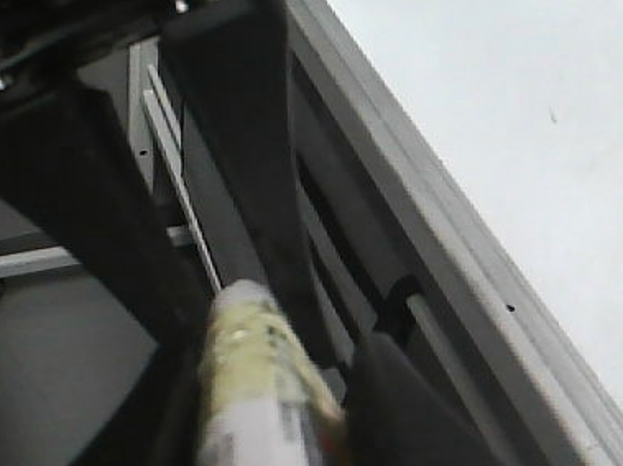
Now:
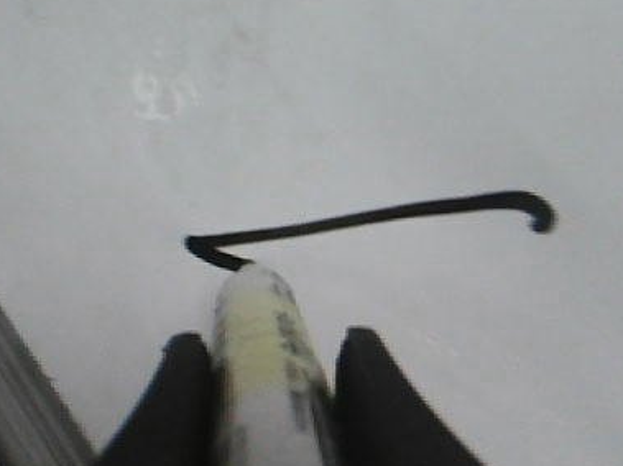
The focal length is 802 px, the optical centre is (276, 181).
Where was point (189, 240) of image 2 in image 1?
out of view
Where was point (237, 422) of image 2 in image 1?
on the gripper
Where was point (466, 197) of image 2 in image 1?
out of view
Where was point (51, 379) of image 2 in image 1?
out of view
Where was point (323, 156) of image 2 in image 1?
out of view
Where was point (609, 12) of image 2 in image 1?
out of view
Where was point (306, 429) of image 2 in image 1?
on the gripper
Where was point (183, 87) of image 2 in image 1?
out of view
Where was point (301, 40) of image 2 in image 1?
out of view
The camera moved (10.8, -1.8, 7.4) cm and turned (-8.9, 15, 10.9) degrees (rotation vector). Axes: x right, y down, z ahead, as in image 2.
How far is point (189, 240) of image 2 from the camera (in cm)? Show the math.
In image 1: out of view, so can't triangulate
Depth ≈ 17.9 cm
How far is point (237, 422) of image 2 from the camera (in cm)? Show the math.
In image 1: it moves with the camera, so can't triangulate
Depth ≈ 8.7 cm
